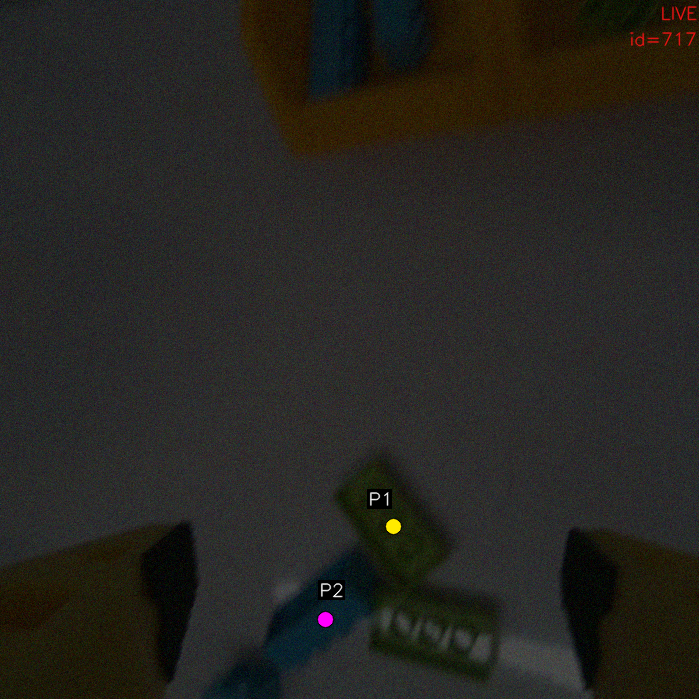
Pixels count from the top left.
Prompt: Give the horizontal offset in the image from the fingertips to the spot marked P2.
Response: Left: 26mm

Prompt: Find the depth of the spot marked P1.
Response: 303mm

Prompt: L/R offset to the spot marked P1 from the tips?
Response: Right: 9mm

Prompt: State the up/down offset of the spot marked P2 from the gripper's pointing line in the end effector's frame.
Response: Down: 179mm

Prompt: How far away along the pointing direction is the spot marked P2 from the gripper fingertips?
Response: 127mm

